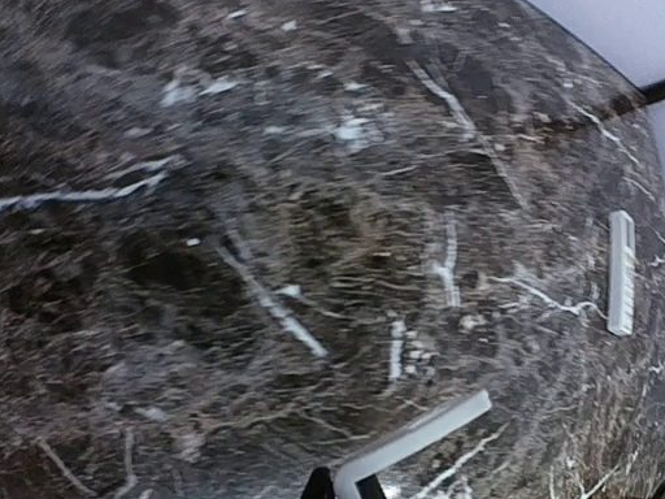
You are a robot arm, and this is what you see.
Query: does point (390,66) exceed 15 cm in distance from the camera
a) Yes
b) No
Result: a)
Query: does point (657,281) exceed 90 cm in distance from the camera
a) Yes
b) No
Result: b)
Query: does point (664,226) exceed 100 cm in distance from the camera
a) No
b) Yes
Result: a)
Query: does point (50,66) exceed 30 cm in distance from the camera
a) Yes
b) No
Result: b)
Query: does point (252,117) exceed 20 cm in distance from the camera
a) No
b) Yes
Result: b)
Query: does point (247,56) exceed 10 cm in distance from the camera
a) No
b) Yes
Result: b)
